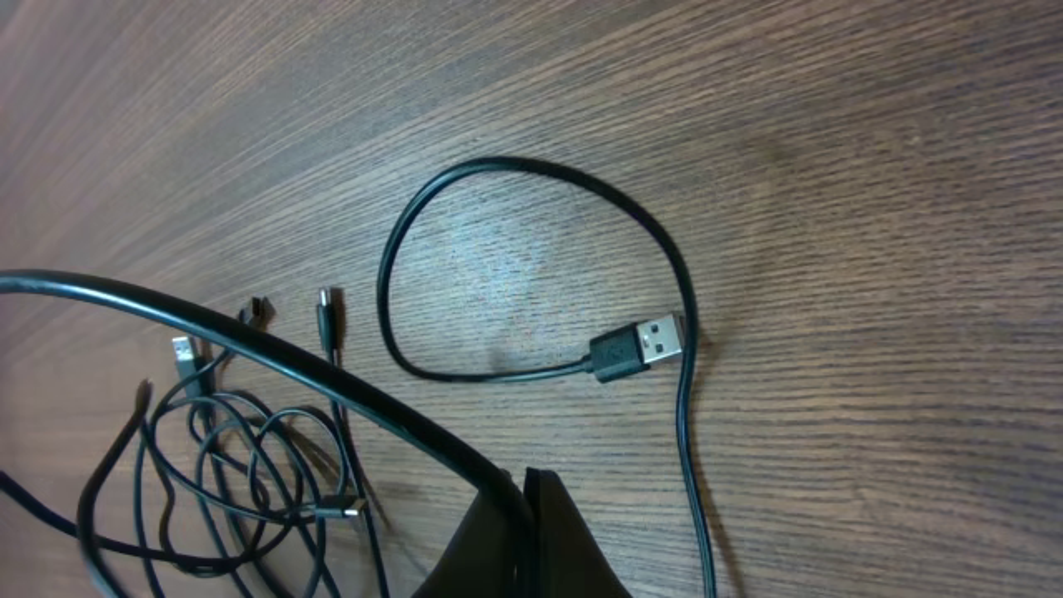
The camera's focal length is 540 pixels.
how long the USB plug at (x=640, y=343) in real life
Looks like 3.0 cm.
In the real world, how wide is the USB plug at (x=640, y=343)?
Probably around 1.3 cm.
